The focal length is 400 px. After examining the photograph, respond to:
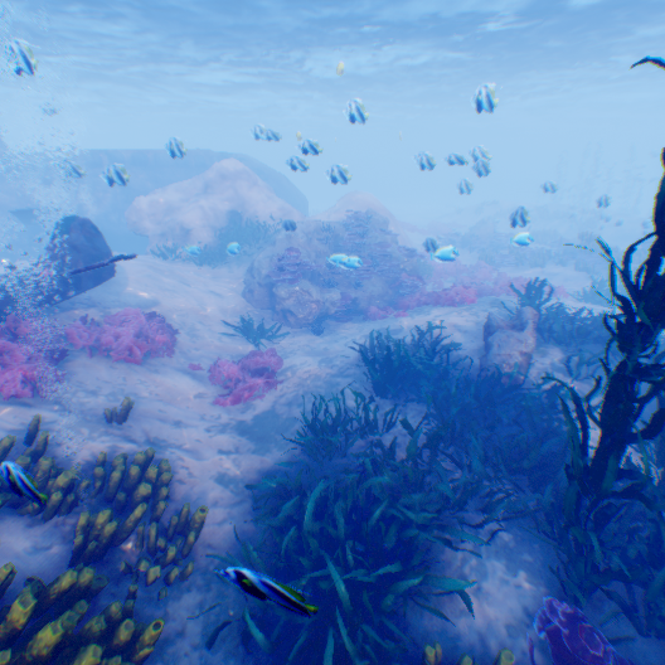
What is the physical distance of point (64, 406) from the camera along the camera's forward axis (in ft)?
23.4

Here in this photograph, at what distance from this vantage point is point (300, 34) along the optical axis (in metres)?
22.3

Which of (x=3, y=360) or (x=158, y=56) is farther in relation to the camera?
(x=158, y=56)

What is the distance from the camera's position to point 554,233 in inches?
1225

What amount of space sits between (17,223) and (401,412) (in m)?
23.1

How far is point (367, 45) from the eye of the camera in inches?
971

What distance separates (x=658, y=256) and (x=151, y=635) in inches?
238

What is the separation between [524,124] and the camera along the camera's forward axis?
2857 inches

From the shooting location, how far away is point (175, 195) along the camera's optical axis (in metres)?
20.9

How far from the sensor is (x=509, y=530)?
6.36m

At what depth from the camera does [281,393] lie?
1018 cm

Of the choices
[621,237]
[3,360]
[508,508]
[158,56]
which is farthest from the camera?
[621,237]

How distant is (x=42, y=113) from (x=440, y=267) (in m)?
62.6

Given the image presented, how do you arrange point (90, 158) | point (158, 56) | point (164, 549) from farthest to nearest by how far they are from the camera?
point (158, 56) → point (90, 158) → point (164, 549)

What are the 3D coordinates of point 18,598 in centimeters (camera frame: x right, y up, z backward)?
(-303, -255, -387)

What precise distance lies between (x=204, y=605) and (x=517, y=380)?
25.0 ft

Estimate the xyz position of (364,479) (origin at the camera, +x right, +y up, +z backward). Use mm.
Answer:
(537, -2508, -7134)

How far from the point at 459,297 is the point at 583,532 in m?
9.49

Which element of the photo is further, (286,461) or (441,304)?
(441,304)

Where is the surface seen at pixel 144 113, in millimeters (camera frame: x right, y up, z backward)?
(-26757, 31100, -54381)

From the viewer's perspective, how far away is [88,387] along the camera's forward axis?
26.3 ft

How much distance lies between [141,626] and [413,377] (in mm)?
7224

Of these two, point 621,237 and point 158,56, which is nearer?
point 158,56
